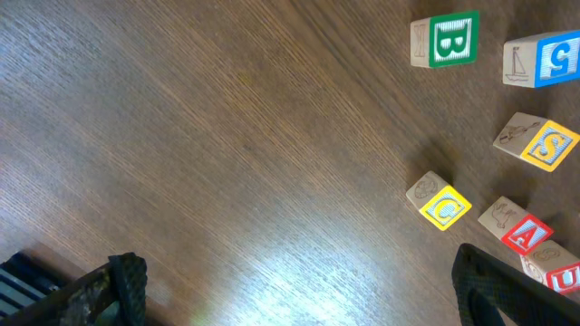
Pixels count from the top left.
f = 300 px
Q: how far ahead along the gripper direction is the cube @ [540, 55]
(Unit: mm) Use a full sentence.
A: Measured along the approach axis, the fingertips are short of the cube @ [540, 55] by 125 millimetres.
Q: I'm trying to aim at the cube @ [540, 55] — tell me the sideways and up/down shift. (Unit: mm) Use a full sentence.
A: Depth aside, aligning with the cube @ [540, 55] needs a move of 159 millimetres right and 52 millimetres up.
Q: Would a 80 millimetres advance of the TCP along its approach vector fall short of the yellow-faced block @ [448, 206]?
A: Yes.
Q: sideways offset the yellow-faced block @ [448, 206] vs gripper
(Unit: mm) Use a full sentence.
A: The off-center distance of the yellow-faced block @ [448, 206] from the gripper centerline is 121 millimetres right.
